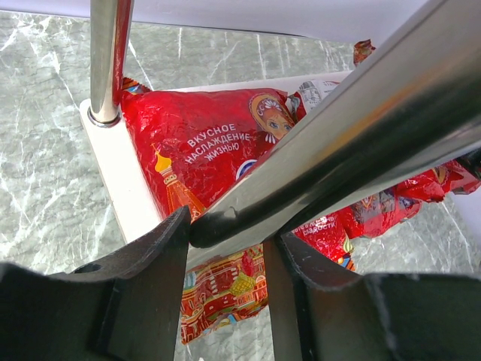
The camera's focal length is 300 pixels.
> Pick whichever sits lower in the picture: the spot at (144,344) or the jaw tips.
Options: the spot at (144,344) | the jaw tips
the spot at (144,344)
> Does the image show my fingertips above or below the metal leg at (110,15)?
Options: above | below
below
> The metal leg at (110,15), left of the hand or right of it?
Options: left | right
left
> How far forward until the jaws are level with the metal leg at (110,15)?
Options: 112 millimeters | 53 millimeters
112 millimeters
